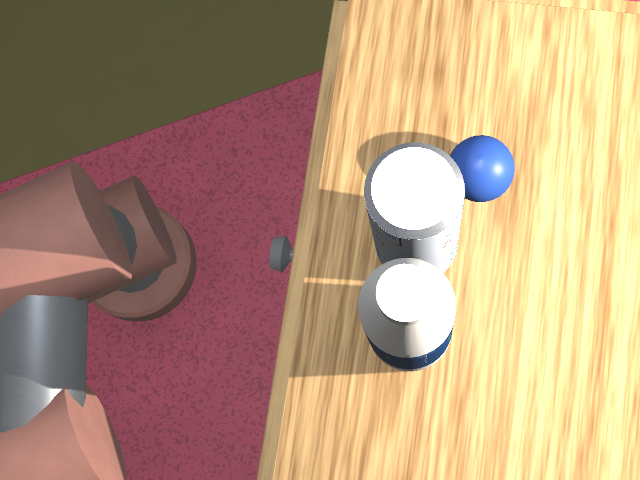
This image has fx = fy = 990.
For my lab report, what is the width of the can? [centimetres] 5.1
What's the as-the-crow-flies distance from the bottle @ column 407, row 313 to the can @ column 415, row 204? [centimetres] 5.8
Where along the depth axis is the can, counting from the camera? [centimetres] 51.4
